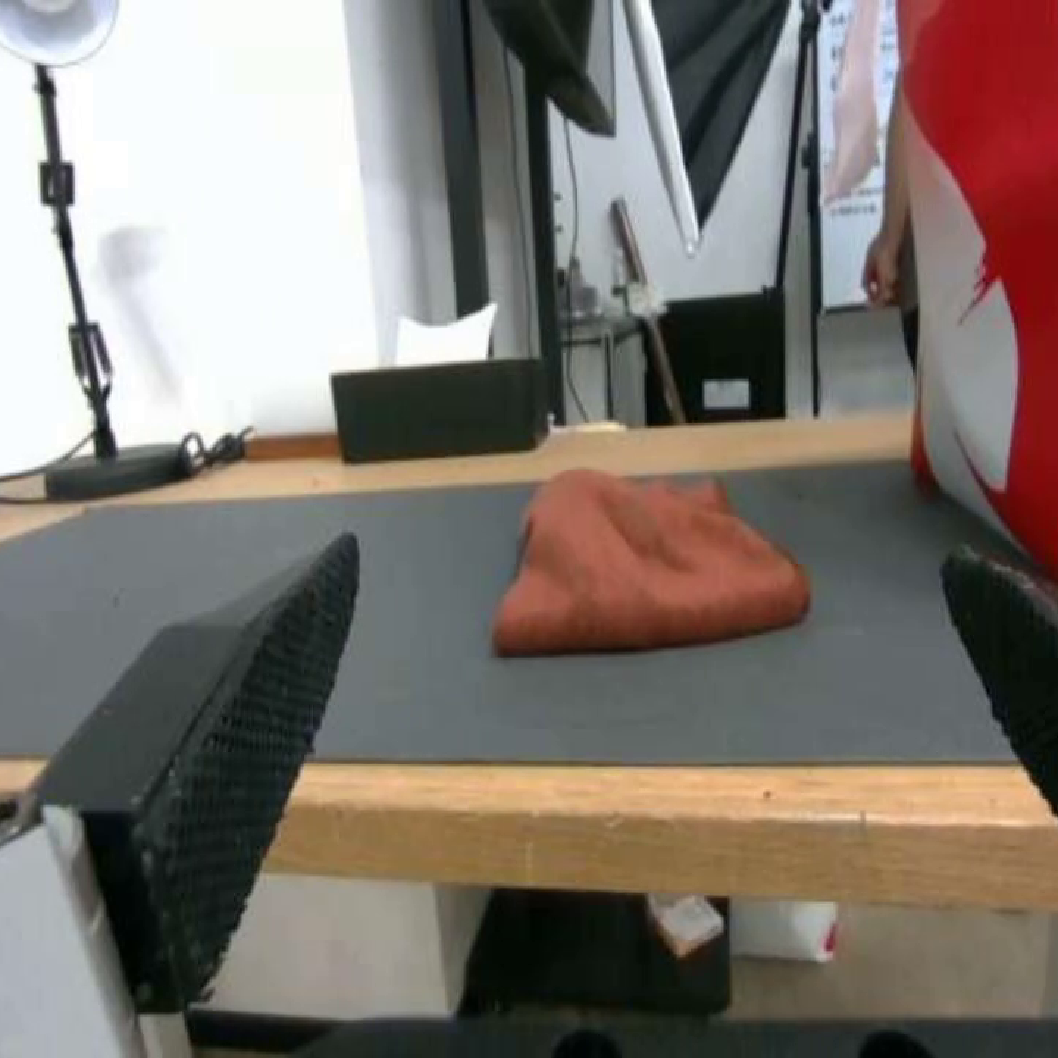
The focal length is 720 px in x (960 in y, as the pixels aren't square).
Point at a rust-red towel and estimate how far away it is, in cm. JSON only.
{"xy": [632, 563], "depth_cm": 33.6}
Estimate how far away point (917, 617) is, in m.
0.321
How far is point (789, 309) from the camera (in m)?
2.689
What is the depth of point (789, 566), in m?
0.331
